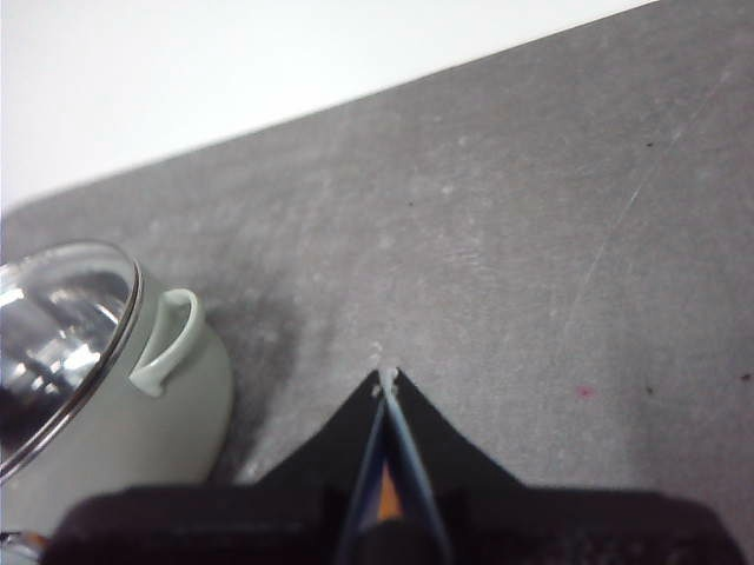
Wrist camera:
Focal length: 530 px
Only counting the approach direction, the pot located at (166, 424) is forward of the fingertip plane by 16.7 cm.
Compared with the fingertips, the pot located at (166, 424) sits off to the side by 13.9 cm left.
